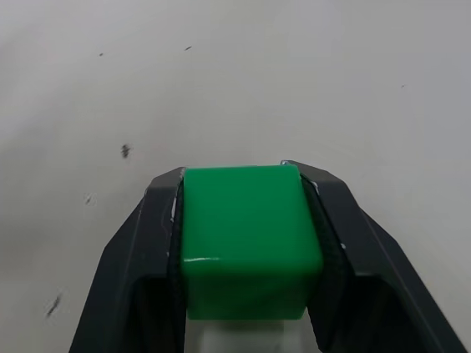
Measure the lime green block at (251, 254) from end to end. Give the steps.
Real size ≈ 3.5 cm
Edge pixels: (251, 167), (251, 319)
Size in the image = 319 − 167 = 152 px
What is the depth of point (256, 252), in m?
0.07
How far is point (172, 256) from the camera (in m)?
0.06
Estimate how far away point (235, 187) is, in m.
0.08
